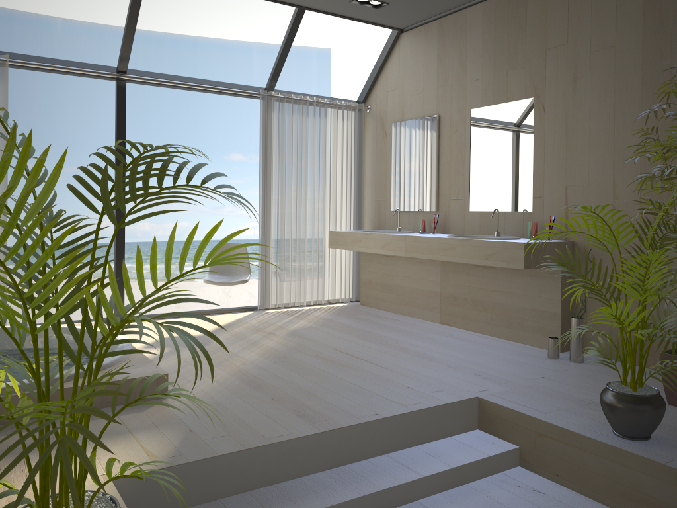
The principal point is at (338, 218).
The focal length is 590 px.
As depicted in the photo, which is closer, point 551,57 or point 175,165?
point 551,57

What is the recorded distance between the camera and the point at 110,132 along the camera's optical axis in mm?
14570

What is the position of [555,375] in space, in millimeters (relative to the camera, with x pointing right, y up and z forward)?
(1298, -935, 3498)

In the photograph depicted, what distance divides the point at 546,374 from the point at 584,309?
1.91 feet

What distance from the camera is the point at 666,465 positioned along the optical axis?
2256mm

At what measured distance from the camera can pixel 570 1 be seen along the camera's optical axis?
164 inches

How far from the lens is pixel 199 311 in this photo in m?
5.36

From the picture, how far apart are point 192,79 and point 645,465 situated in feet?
14.8

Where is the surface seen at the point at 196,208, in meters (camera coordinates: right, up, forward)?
(-3.73, 0.27, 15.41)

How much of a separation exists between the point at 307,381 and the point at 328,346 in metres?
0.87

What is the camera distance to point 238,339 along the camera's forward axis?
4362mm

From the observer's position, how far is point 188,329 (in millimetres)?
4728

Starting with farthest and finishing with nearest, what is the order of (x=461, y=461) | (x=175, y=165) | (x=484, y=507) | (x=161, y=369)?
(x=175, y=165) → (x=161, y=369) → (x=461, y=461) → (x=484, y=507)

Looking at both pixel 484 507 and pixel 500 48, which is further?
pixel 500 48

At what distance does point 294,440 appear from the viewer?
2468mm

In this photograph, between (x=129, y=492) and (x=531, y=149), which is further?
(x=531, y=149)

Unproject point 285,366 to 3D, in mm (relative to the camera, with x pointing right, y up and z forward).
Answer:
(-330, -913, 3630)

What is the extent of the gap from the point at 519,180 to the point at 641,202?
1.43 metres

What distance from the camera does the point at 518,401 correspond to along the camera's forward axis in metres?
3.01

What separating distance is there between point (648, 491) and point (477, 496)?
672 mm

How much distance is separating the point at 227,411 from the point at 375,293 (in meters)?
3.20

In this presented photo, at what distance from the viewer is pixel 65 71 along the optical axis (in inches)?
185

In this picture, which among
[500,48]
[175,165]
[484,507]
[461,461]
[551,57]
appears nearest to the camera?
[484,507]
